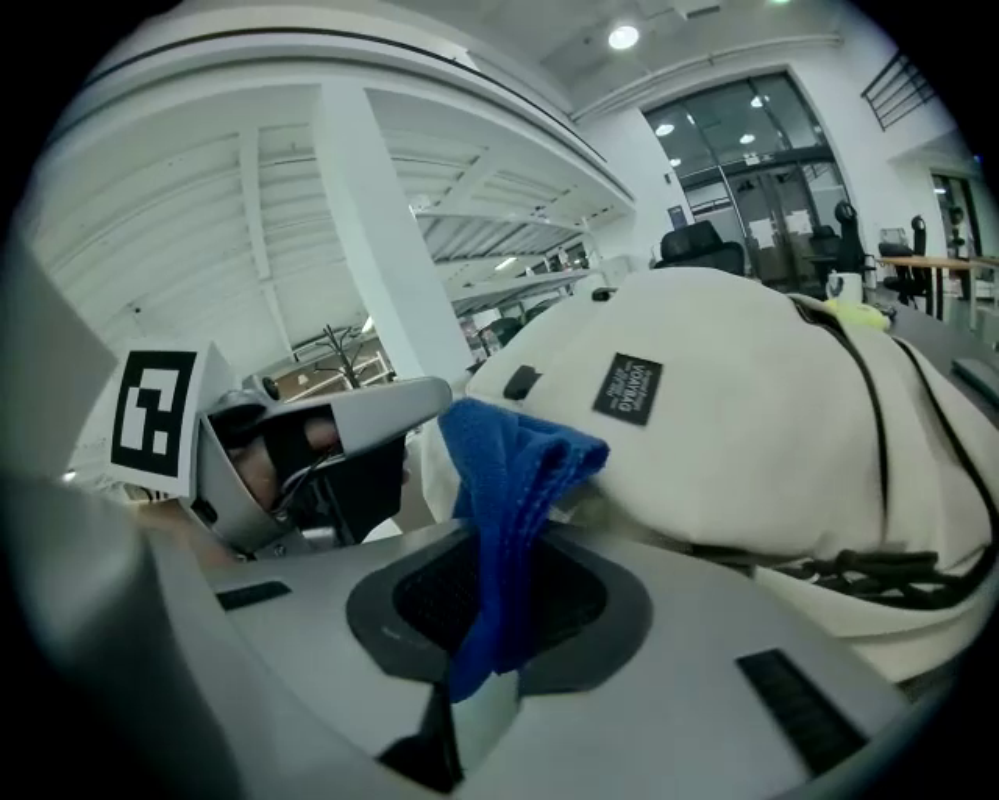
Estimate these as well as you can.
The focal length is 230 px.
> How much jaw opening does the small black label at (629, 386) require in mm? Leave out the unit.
29
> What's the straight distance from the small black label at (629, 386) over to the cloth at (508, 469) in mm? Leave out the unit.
81
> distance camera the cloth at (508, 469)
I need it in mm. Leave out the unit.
96
